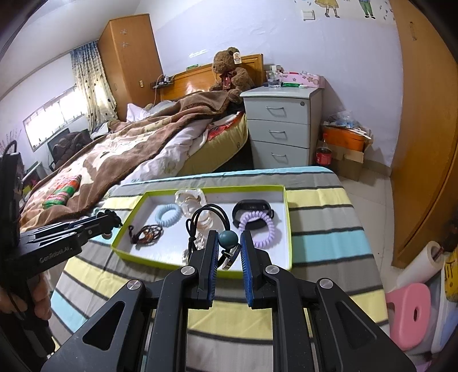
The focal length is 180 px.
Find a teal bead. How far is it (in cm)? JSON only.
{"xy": [228, 239], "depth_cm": 11.4}
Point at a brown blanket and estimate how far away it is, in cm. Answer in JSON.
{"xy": [104, 163], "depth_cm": 74.6}
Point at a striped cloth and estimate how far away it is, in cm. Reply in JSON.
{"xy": [229, 337], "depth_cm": 14.8}
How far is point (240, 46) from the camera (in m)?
1.105
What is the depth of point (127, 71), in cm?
147.2
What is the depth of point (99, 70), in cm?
157.6
